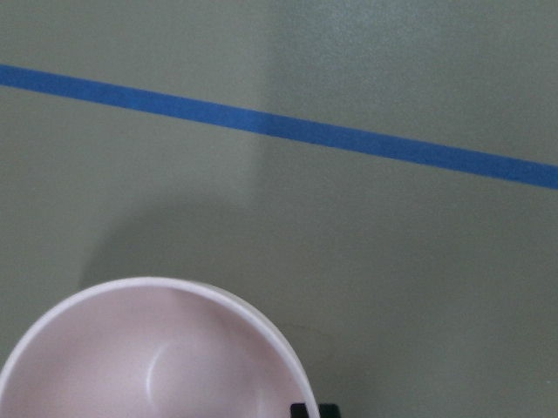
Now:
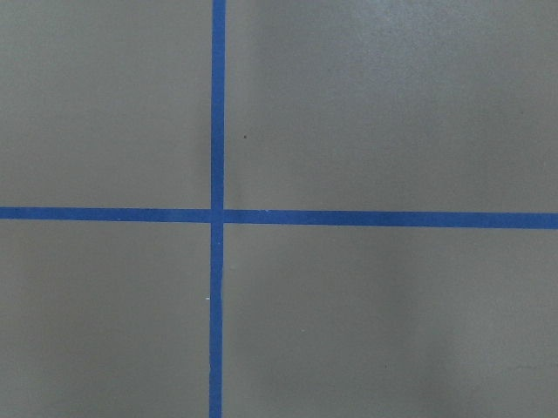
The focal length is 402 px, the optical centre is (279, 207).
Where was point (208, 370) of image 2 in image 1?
out of view
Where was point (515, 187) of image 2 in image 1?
[280, 81]
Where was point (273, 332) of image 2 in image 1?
out of view
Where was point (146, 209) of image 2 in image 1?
out of view
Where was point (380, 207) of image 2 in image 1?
[106, 79]
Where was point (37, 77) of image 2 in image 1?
out of view
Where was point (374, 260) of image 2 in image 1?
[85, 151]
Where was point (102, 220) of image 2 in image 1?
out of view
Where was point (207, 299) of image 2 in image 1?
out of view
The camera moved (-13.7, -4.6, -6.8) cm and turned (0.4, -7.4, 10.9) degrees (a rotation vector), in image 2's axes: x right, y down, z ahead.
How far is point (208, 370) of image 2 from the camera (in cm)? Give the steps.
Same point in image 1: out of view, so can't triangulate
Depth by eye ≈ 30.0 cm
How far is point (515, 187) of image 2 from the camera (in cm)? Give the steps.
Same point in image 1: (280, 81)
Lens distortion: small
With the camera's turn undone = (280, 81) rotated by (-0.4, 7.4, -10.9) degrees = (308, 81)
Shift in x = 308 - 515 = -207 px
Pixels from centre = 308 - 279 = 29 px
Depth = (focal length * move right - pixels from centre * move ahead) / shift = (402 * (-13.7) - 29 * (-6.8)) / (-207) = (-5507.4 - (-197.2)) / (-207) = -5310.2 / (-207) = 25.7 cm
